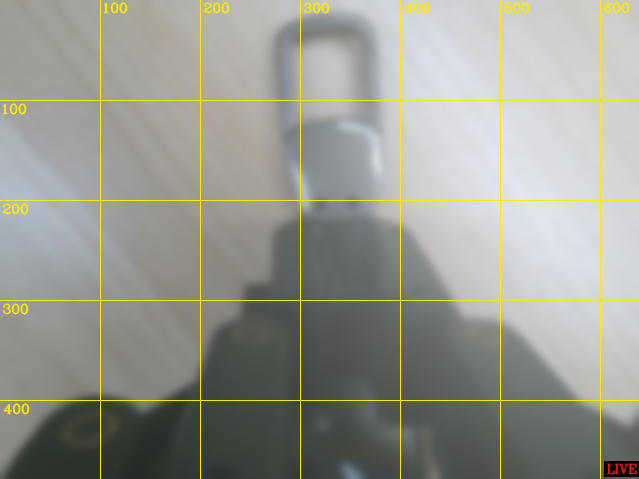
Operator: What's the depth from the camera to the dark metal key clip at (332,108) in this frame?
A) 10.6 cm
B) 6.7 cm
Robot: A
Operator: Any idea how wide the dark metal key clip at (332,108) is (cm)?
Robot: 2.2 cm
